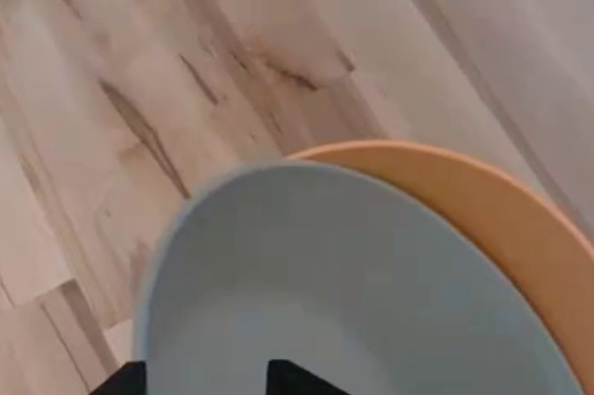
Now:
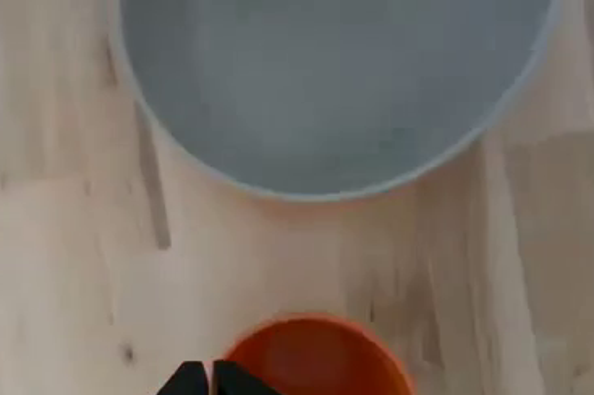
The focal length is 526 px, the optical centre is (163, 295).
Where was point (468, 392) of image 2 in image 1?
out of view
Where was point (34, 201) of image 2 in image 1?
out of view
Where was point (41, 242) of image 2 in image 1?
out of view
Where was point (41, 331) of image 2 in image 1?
out of view
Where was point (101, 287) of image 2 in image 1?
out of view
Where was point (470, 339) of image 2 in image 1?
out of view
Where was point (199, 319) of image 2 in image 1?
out of view
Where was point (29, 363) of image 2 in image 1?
out of view
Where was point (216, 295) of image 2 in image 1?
out of view
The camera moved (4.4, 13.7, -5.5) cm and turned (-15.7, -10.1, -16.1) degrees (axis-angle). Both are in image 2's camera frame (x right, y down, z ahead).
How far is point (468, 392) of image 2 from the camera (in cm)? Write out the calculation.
Match in image 1: out of view, so can't triangulate
Estimated depth ≈ 27.5 cm
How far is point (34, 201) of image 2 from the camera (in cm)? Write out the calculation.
Match in image 1: out of view, so can't triangulate
Estimated depth ≈ 33.0 cm
